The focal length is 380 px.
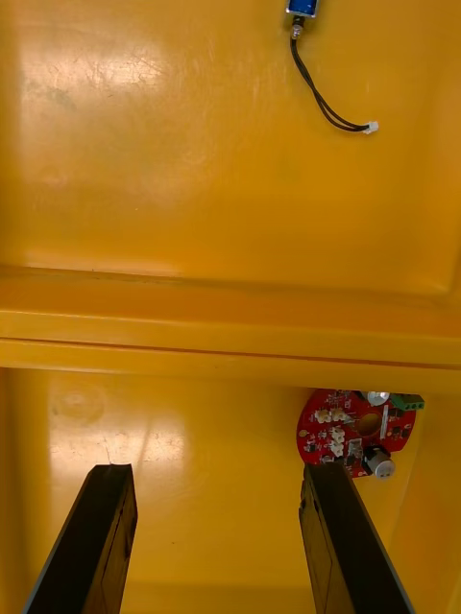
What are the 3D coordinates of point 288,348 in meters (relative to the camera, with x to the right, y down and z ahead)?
(0.033, 0.025, 0.188)

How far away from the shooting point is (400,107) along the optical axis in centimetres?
21.6

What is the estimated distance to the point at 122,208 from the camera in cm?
23.0

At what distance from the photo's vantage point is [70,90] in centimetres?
21.1

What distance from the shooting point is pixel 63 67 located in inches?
8.16

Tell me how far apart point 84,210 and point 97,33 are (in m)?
0.096

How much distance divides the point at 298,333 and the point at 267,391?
9.5 centimetres

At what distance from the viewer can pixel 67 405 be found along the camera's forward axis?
26.7 centimetres

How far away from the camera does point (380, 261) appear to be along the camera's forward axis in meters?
0.241

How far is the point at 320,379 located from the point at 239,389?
3.36 inches

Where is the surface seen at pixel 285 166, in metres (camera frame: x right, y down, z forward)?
(0.038, -0.078, 0.224)

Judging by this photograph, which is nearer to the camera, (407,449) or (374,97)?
(374,97)

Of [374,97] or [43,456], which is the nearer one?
[374,97]

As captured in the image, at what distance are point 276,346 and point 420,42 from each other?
7.34 inches

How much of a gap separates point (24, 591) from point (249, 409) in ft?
0.831

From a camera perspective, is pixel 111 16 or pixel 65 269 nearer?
pixel 111 16

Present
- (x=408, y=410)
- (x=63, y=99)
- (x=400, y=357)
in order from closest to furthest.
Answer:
(x=400, y=357) < (x=63, y=99) < (x=408, y=410)

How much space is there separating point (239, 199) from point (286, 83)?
0.068m

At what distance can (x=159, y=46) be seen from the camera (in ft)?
0.672

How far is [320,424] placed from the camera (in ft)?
0.849

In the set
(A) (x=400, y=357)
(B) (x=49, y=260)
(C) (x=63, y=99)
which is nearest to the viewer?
(A) (x=400, y=357)

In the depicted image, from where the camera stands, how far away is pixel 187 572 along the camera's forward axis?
315 mm

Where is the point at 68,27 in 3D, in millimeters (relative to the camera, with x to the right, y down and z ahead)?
(-83, -147, 202)
